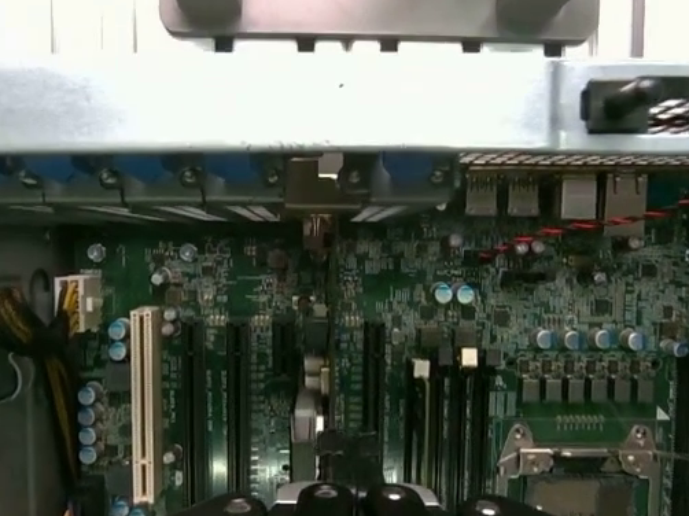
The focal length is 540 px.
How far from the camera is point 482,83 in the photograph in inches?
3.75

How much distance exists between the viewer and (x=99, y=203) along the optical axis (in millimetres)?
137

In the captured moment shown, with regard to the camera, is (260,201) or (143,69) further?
(260,201)

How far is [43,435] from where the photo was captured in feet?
0.721

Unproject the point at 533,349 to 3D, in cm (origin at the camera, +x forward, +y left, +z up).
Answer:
(24.7, -8.5, -4.1)

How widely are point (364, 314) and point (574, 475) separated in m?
0.121

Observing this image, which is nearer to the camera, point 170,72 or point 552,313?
point 170,72

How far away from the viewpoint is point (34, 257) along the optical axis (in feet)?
0.701

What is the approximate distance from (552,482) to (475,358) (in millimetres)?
76

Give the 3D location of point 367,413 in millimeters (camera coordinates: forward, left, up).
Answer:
(241, -10, -70)

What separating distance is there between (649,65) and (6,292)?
0.190m

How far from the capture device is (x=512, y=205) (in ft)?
0.759

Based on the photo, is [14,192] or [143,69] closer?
[143,69]

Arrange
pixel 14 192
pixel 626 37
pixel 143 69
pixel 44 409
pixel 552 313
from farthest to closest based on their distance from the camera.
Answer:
pixel 626 37 → pixel 552 313 → pixel 44 409 → pixel 14 192 → pixel 143 69

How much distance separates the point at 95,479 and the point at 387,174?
0.659 feet

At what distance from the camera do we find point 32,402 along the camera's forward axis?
211 mm

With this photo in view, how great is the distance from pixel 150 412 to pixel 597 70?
0.681ft

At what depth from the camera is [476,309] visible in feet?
0.808

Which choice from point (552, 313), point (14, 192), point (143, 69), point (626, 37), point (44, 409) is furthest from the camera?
point (626, 37)

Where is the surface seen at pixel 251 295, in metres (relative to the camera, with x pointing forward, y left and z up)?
(0.241, 0.042, -0.017)

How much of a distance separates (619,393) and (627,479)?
0.042m

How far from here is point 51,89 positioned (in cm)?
9.0

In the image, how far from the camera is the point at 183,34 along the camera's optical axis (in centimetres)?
25.4
